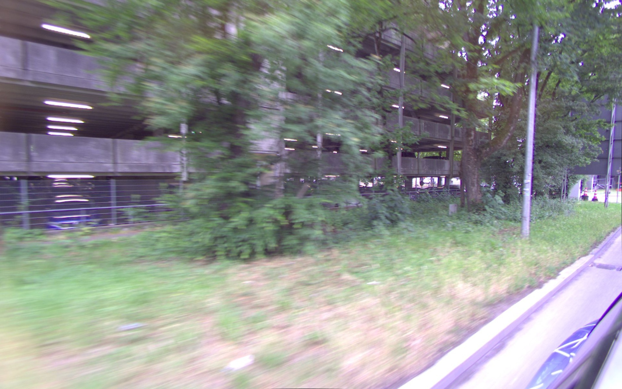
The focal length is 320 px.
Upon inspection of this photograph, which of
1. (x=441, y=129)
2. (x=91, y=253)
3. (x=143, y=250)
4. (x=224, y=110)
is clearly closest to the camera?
(x=224, y=110)

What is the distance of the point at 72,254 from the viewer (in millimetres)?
7647

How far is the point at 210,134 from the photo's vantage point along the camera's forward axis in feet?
22.3

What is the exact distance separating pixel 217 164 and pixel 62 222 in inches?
347

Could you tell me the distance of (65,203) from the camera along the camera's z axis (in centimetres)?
1129

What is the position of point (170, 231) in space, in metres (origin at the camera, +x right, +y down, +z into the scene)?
(-2.75, 0.79, 6.51)

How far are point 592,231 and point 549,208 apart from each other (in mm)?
4646

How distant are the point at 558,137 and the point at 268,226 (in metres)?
13.4

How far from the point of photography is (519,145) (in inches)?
535

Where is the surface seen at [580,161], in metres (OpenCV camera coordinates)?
(14.01, -1.43, 16.45)

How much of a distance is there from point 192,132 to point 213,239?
7.51 ft

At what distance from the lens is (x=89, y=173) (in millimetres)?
11664

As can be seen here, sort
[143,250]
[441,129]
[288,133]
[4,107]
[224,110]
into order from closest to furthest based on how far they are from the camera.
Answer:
[288,133] < [224,110] < [143,250] < [4,107] < [441,129]

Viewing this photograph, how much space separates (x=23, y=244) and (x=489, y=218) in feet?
45.5

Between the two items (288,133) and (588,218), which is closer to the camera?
(288,133)

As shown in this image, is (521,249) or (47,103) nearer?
(521,249)

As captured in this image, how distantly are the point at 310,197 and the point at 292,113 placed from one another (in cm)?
159

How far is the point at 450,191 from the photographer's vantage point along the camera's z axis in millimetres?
25482

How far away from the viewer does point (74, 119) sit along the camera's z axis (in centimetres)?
1770

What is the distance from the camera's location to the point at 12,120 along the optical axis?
64.1 feet

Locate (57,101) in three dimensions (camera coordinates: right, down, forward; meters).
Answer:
(-10.14, -3.50, 13.08)

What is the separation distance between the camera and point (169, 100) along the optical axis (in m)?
4.74

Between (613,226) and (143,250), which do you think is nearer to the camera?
(143,250)
